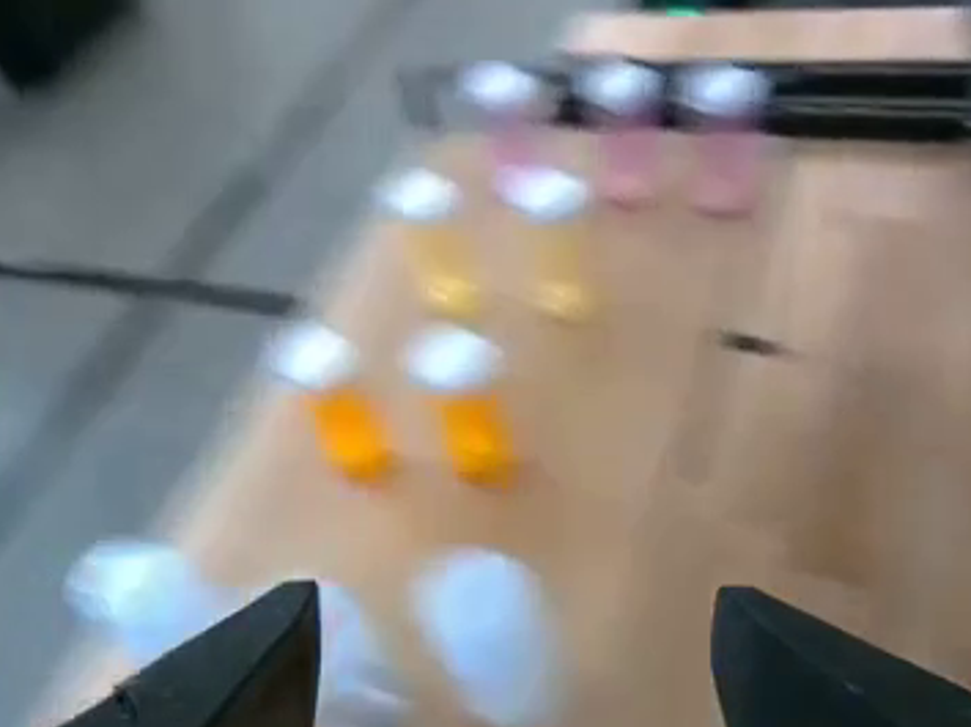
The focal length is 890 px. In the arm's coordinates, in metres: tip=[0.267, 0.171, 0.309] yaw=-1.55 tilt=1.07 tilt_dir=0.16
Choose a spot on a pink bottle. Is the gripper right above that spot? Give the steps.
Pink bottle: pixel (621, 86)
Where the gripper would land: below the image
Gap right in the image ~ 0.038 m
Gap up in the image ~ 0.330 m
Image right, in the arm's axes = (cos(yaw), sin(yaw)) = (cos(-1.55), sin(-1.55)) = (0.021, -1.000)
Image up, in the arm's axes = (-sin(yaw), cos(yaw)) = (1.000, 0.021)
Move = gap right * image right + gap up * image up = 0.038 * (0.021, -1.000) + 0.330 * (1.000, 0.021) = (0.331, -0.031) m
Goal = tip + move = (0.267, 0.171) + (0.331, -0.031) = (0.598, 0.140) m
Distance to move = sqrt(0.331**2 + (-0.031)**2) = 0.332 m
Lined up (within 0.02 m)? 0.332 >= 0.02, so no
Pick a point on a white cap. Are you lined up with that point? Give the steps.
White cap: pixel (456, 358)
Where the gripper would land: below the image
Gap right in the image ~ -0.037 m
Gap up in the image ~ 0.173 m
Image right, in the arm's axes = (cos(yaw), sin(yaw)) = (cos(-1.55), sin(-1.55)) = (0.021, -1.000)
Image up, in the arm's axes = (-sin(yaw), cos(yaw)) = (1.000, 0.021)
Move = gap right * image right + gap up * image up = -0.037 * (0.021, -1.000) + 0.173 * (1.000, 0.021) = (0.172, 0.041) m
Goal = tip + move = (0.267, 0.171) + (0.172, 0.041) = (0.439, 0.212) m
Distance to move = sqrt(0.172**2 + 0.041**2) = 0.177 m
Lined up (within 0.02 m)? 0.177 >= 0.02, so no
